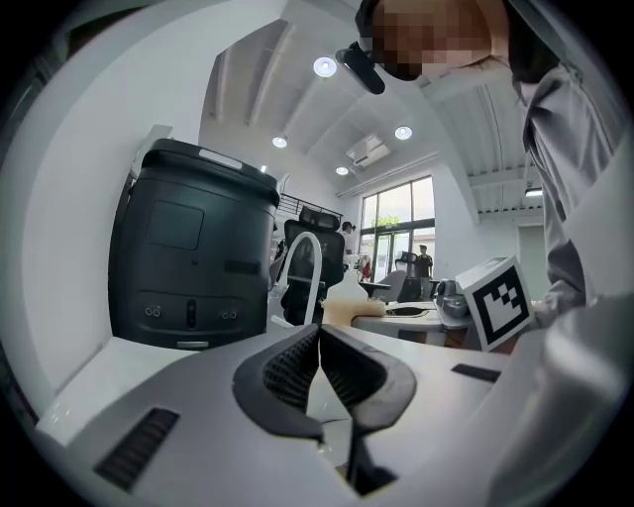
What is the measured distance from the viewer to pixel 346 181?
6.35m

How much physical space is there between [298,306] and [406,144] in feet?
19.14

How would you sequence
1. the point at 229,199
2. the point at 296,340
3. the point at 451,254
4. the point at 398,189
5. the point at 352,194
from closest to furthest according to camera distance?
the point at 296,340
the point at 229,199
the point at 451,254
the point at 398,189
the point at 352,194

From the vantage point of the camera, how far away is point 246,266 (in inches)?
18.45

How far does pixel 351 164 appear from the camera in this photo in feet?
17.59

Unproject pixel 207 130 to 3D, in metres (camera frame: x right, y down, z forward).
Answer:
(-3.633, -4.093, 3.463)

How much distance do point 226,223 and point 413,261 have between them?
2.54 meters

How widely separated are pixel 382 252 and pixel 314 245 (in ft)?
18.43

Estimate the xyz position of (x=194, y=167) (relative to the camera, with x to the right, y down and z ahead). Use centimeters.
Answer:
(-35.6, -24.8, 32.9)

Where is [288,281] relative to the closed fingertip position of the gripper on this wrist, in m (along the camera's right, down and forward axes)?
(-0.130, 0.075, 0.532)

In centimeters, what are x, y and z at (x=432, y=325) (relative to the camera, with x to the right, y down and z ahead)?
(10.9, 6.9, 11.1)

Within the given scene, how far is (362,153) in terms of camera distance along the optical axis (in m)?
4.38

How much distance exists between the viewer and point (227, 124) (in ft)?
12.12

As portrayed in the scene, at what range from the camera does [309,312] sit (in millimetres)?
310

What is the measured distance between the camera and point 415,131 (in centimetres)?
327.2

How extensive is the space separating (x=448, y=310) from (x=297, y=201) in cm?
609.1

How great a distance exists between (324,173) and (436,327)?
22.372 feet

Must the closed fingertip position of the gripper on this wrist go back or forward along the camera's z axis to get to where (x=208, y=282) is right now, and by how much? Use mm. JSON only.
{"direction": "forward", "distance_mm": 272}

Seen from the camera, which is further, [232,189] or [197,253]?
[232,189]

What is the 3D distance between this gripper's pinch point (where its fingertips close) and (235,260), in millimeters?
426

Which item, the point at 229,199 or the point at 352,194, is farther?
the point at 352,194

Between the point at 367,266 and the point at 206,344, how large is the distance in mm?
5644

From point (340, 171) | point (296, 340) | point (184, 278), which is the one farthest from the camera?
point (340, 171)

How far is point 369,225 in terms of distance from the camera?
234.99 inches

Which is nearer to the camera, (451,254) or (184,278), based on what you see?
(184,278)

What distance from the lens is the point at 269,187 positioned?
46.7 centimetres

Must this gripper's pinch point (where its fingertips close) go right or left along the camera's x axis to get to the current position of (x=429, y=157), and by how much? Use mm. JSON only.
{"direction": "right", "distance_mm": 3383}
